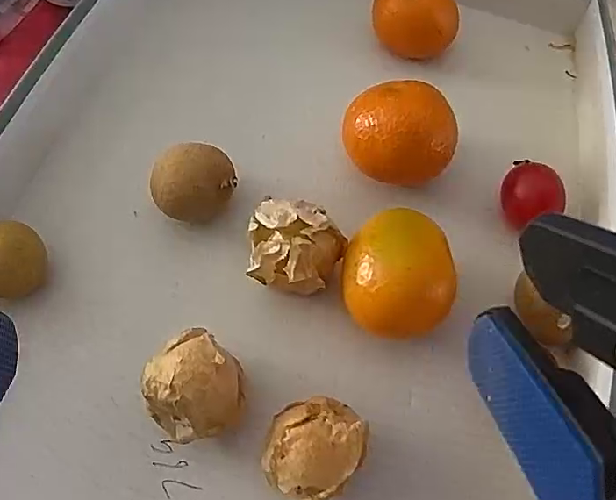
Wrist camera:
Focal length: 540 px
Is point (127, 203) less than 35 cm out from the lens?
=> Yes
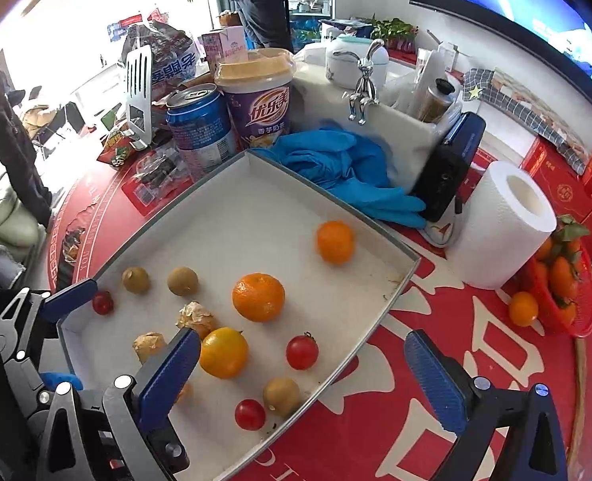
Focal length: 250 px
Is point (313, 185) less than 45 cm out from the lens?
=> Yes
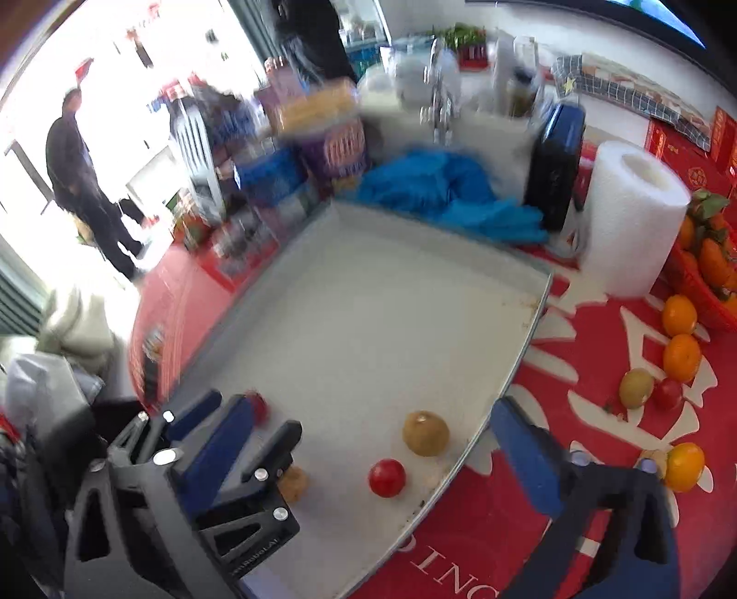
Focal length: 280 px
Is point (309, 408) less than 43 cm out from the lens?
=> Yes
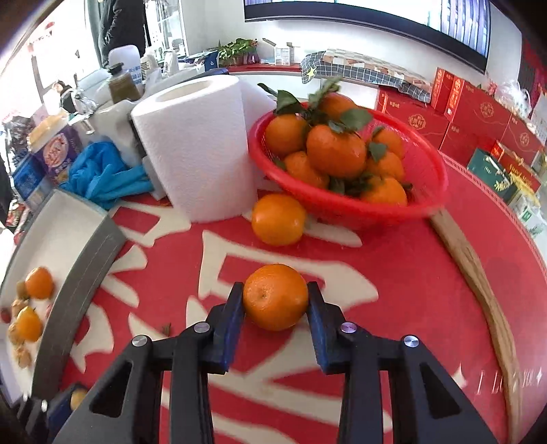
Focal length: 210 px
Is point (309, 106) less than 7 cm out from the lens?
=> No
